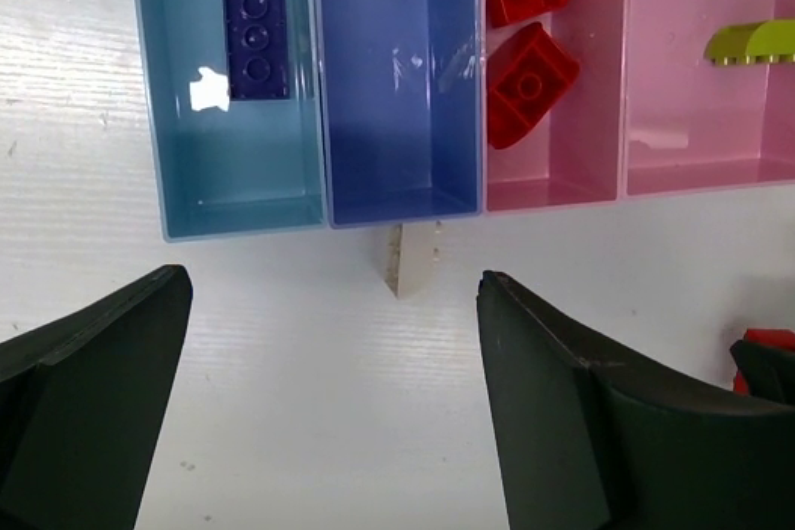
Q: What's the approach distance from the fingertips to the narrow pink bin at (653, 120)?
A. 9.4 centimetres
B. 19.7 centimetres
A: B
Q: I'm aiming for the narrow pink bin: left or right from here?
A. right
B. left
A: A
